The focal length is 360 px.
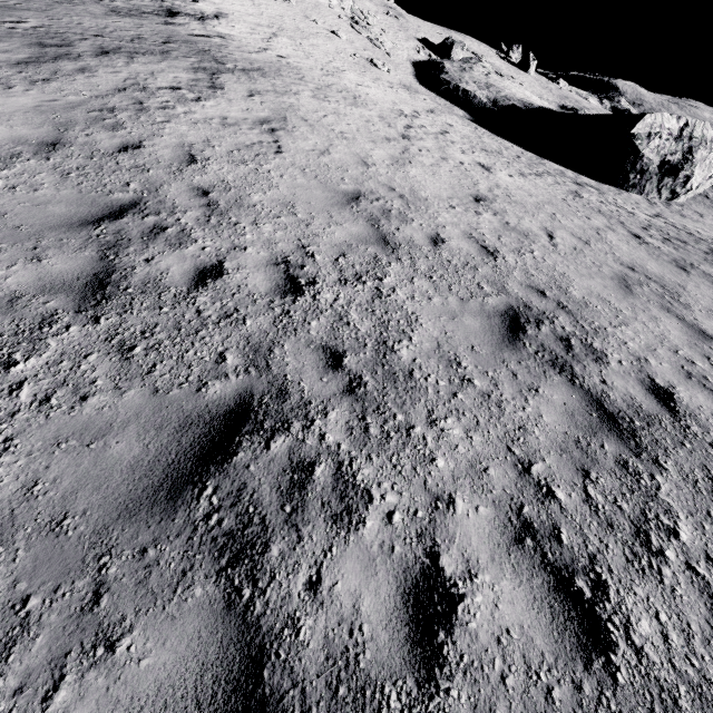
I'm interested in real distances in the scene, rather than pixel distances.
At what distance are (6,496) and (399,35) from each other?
4853 cm

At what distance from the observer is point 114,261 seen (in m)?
4.29

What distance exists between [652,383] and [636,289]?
12.1 feet

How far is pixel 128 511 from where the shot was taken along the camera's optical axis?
94.1 inches

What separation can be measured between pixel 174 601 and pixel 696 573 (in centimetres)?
376

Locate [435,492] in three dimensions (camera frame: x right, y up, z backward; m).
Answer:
(0.63, -1.09, -2.84)

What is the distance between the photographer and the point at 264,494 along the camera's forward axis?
8.55ft

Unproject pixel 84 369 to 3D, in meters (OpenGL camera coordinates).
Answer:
(-2.44, -0.11, -3.19)

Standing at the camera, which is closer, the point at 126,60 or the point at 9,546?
the point at 9,546

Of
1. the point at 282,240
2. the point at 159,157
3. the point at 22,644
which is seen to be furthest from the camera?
the point at 159,157

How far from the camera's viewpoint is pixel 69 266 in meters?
4.08

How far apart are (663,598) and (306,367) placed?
131 inches

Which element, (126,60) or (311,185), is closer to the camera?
(311,185)

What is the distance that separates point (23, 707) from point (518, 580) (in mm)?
2807

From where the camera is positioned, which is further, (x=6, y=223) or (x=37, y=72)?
(x=37, y=72)

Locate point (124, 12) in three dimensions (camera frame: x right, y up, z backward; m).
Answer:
(-9.06, 13.40, -13.90)

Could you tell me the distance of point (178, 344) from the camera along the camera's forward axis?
358 centimetres

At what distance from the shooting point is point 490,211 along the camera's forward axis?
895 cm

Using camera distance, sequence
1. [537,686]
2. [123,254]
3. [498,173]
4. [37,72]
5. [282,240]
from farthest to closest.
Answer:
[498,173] → [37,72] → [282,240] → [123,254] → [537,686]

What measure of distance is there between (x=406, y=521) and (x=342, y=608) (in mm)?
716

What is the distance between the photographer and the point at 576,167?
27.4m

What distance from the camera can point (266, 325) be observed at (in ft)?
13.1

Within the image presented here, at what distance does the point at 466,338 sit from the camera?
14.9 feet
